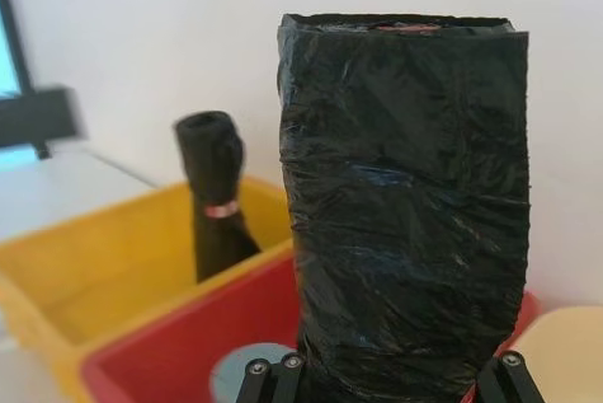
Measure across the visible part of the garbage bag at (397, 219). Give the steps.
Physical size ≈ 4.3 cm
Edges: (292, 220), (528, 218)
Size in the image = √((528 − 292)² + (220 − 218)²) = 236 px
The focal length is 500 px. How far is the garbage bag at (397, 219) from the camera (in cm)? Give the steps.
Distance = focal length × physical size / size in the image = 500 × 4.3 / 236 = 9.1 cm
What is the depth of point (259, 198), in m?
0.49
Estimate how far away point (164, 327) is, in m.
0.31
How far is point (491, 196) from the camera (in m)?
0.09
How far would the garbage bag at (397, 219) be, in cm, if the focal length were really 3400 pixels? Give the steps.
Distance = focal length × physical size / size in the image = 3400 × 4.3 / 236 = 61.9 cm
